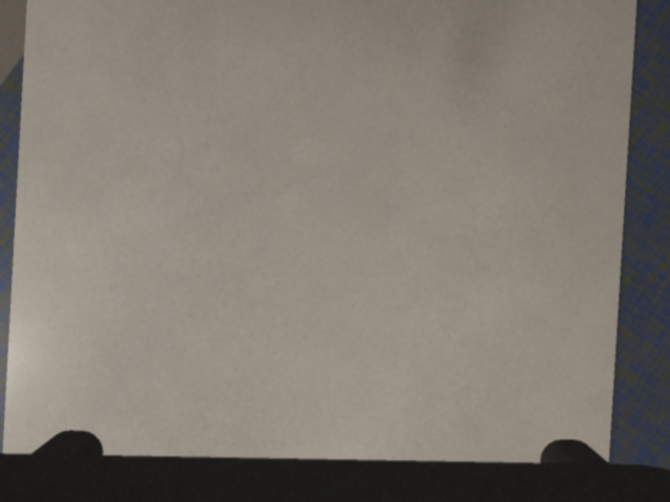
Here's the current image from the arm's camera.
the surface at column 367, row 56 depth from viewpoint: 0.27 metres
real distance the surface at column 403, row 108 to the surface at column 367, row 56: 0.03 metres
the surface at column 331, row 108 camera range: 0.27 metres
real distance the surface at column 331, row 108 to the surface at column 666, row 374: 0.24 metres
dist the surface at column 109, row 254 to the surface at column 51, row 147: 0.07 metres
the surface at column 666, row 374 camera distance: 0.27 metres
